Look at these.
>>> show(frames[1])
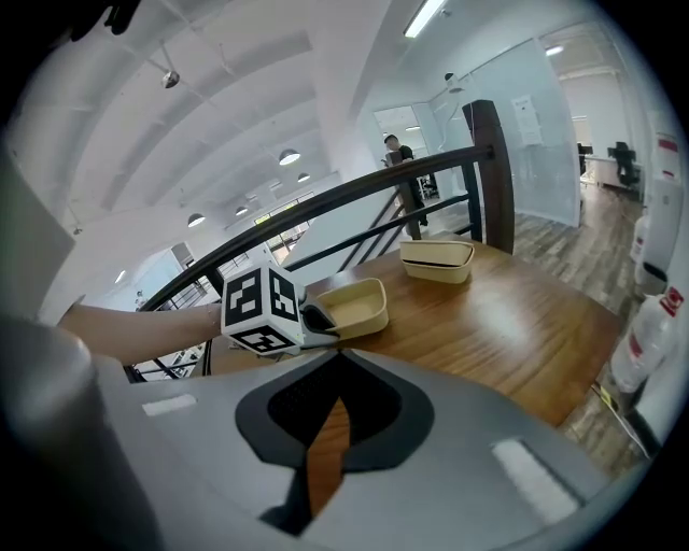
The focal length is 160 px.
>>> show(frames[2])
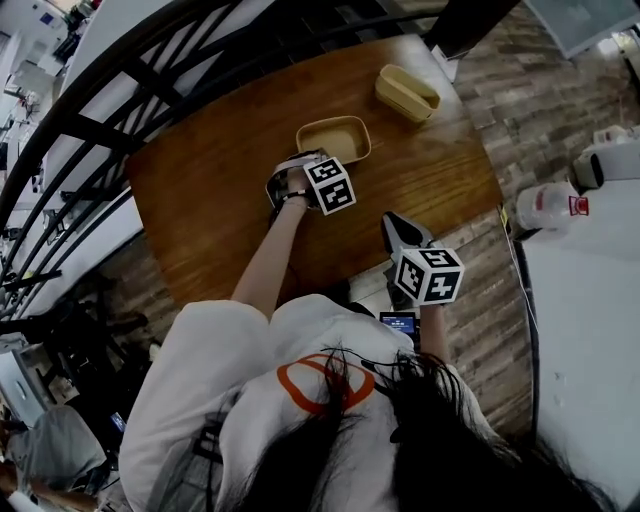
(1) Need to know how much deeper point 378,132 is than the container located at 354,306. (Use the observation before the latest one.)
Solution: about 6.7 feet
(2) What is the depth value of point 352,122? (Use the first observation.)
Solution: about 7.7 feet
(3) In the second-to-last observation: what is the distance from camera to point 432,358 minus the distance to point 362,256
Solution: about -6.2 feet
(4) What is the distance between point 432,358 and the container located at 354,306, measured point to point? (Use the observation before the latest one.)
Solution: about 0.7 feet
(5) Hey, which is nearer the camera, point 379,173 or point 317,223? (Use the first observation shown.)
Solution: point 379,173
